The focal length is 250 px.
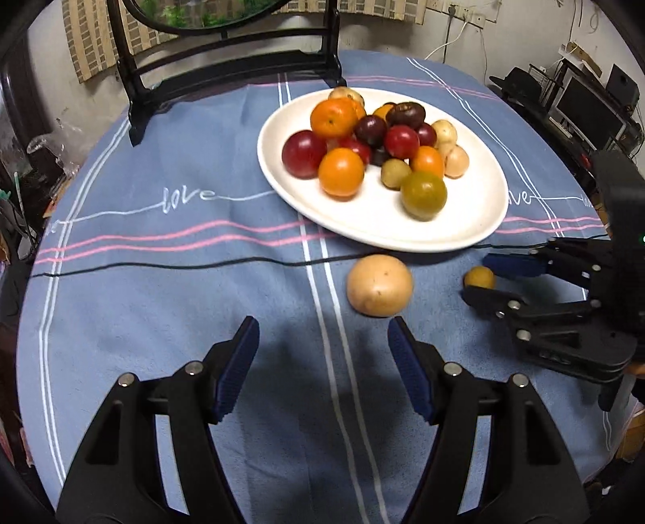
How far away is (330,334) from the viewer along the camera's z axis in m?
0.158

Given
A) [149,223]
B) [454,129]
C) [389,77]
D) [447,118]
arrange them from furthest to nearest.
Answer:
[389,77], [447,118], [454,129], [149,223]

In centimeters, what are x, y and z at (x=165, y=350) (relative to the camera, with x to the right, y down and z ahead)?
(-11.2, 6.7, 14.1)

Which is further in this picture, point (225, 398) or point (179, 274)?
point (179, 274)

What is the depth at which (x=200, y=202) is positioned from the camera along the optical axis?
0.653ft

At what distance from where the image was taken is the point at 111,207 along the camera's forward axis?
7.95 inches

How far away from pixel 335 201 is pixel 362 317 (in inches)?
3.87

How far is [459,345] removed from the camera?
0.503 ft

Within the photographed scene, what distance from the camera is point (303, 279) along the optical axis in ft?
0.583

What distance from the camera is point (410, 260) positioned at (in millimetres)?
186

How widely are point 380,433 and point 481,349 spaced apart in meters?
0.098

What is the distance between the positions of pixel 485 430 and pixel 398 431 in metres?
0.073

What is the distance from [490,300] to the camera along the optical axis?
140mm

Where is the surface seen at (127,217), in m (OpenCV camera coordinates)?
(-0.202, -0.040, 0.197)

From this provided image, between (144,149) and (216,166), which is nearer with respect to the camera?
(216,166)

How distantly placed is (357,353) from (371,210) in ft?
0.377

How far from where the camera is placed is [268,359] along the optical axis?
0.146m

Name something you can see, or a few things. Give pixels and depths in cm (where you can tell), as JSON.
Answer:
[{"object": "small yellow-orange fruit", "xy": [479, 277], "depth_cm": 16.2}, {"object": "tan round fruit", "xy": [380, 285], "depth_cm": 14.8}, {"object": "black wooden stand", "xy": [226, 73], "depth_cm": 30.3}, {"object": "white plate", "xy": [464, 226], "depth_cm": 19.1}, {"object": "thin black cable", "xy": [161, 266]}]
